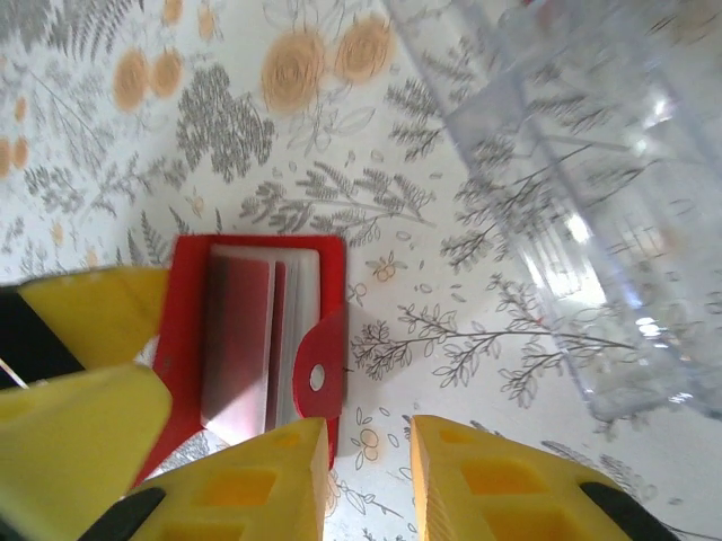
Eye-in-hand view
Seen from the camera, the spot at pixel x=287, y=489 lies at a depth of 0.063 m.
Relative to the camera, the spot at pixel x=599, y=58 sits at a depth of 0.143 m.
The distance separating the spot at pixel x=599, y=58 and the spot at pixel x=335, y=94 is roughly 0.108 m.
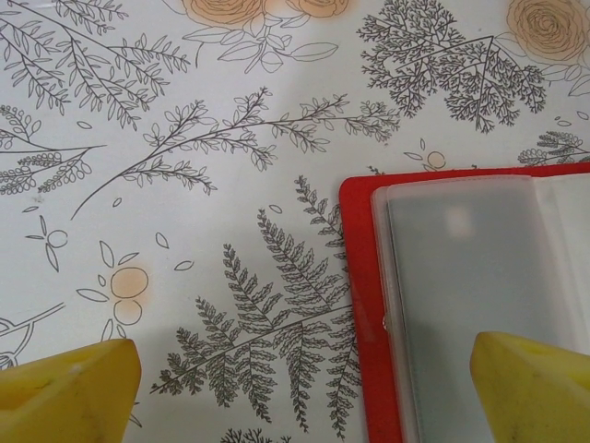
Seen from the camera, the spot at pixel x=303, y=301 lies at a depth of 0.129 m.
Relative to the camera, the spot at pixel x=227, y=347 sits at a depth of 0.124 m.
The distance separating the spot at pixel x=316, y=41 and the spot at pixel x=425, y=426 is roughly 0.155 m.
